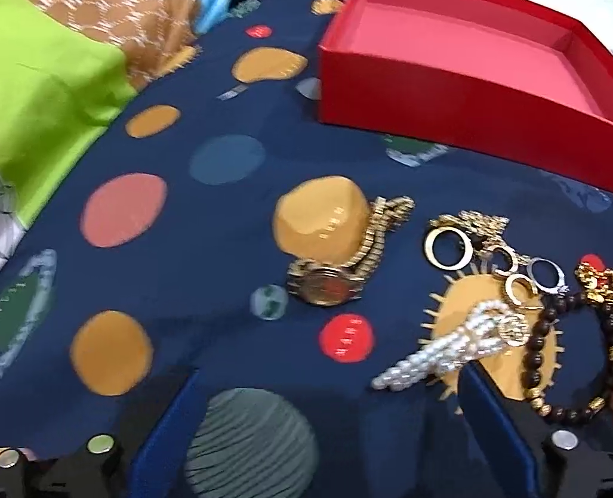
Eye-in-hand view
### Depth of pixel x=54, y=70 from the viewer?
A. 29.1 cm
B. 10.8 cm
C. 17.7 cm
C

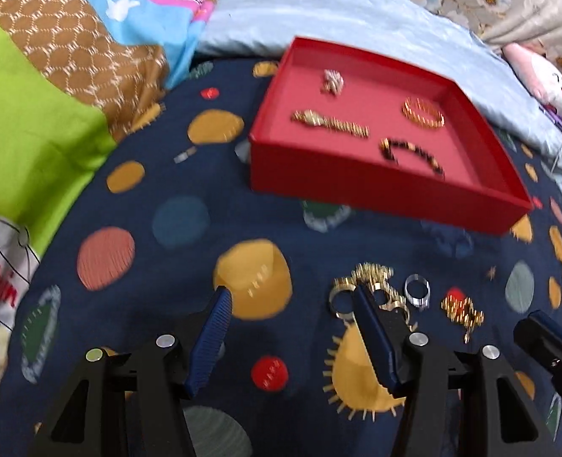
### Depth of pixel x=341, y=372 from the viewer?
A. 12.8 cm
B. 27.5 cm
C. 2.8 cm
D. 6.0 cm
A

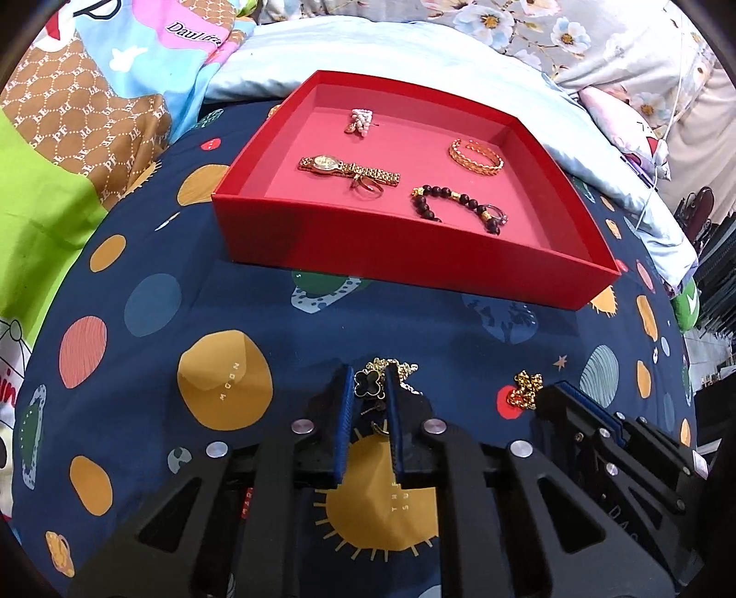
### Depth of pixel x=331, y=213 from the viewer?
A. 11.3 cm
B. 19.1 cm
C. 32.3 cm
A

